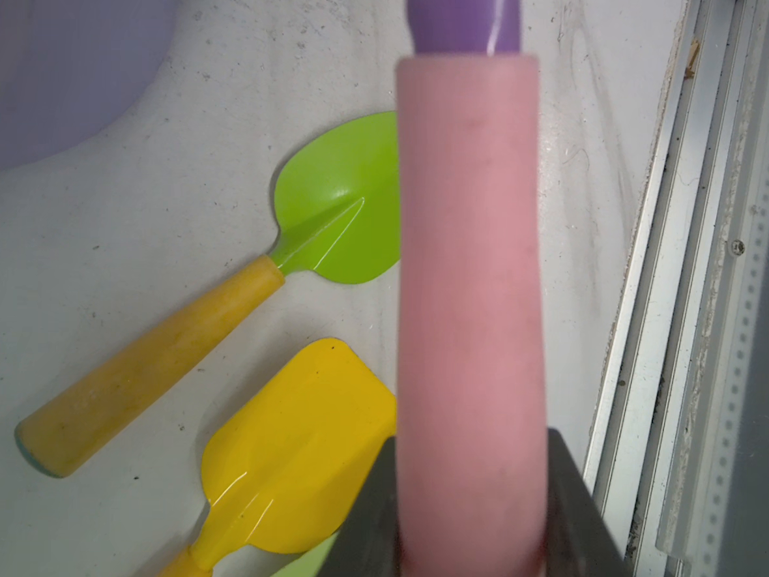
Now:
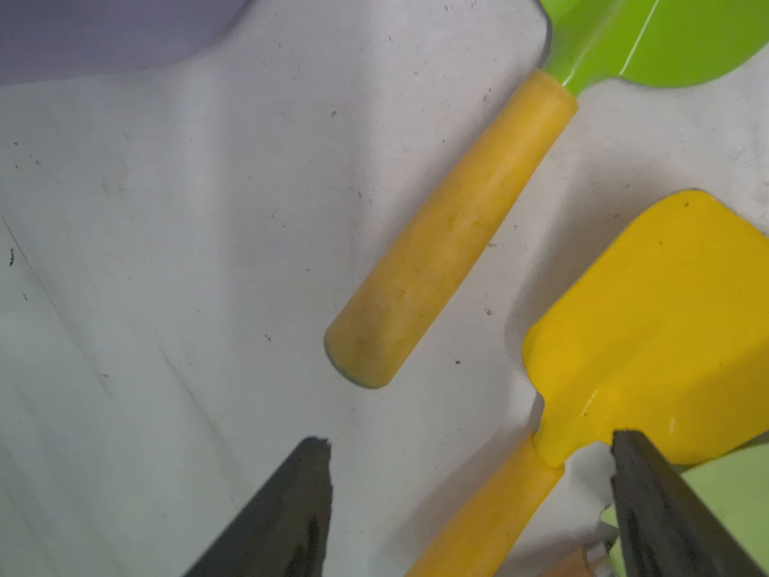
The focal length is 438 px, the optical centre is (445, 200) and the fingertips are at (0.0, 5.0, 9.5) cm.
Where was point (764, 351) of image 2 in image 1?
[365, 448]
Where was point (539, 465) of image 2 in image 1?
[191, 569]
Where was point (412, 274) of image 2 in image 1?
[132, 373]
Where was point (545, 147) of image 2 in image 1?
[258, 301]
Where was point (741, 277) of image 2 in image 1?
[357, 397]
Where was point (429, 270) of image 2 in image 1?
[147, 371]
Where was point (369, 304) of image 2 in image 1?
[81, 395]
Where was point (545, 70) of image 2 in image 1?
[269, 256]
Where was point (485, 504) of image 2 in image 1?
out of view
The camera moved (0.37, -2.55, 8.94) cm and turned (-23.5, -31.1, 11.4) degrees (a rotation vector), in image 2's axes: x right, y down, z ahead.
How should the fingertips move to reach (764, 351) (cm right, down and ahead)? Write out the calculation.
Match in image 1: (365, 448)
Lens distortion: small
Without the rotation = (365, 448) rotated by (23.5, 31.1, -11.4) degrees = (639, 239)
Disparity in x = 639 - 764 = -125 px
Pixels from centre = 639 - 445 = 194 px
Depth = (focal length × move right - pixels from centre × move ahead) / disparity = (438 × 0.37 - 194 × 8.94) / (-125) = (162.06 - 1734.36) / (-125) = -1572.3 / (-125) = 12.6 cm
Right of the camera ≈ 9.2 cm
Down from the camera ≈ 4.0 cm
From the fingertips = (right, down, depth) - fingertips = (9.2, 4.0, 12.6) - (0.0, 5.0, 9.5) = (9.2, -1.0, 3.1) cm
Would closing now pinch that exact spot? no
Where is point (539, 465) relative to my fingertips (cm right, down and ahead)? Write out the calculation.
Match in image 1: (191, 569)
Lens distortion: small
Without the rotation = (191, 569) rotated by (23.5, 31.1, -11.4) degrees = (514, 320)
Disparity in y = 320 - 465 = -145 px
Pixels from centre = 320 - 200 = 120 px
Depth = (focal length × move down - pixels from centre × move ahead) / disparity = (438 × (-2.55) - 120 × 8.94) / (-145) = (-1116.9 - 1072.8) / (-145) = -2189.7 / (-145) = 15.1 cm
Right of the camera ≈ 3.2 cm
Down from the camera ≈ 8.6 cm
From the fingertips = (right, down, depth) - fingertips = (3.2, 8.6, 15.1) - (0.0, 5.0, 9.5) = (3.2, 3.6, 5.6) cm
Would closing now pinch that exact spot? no
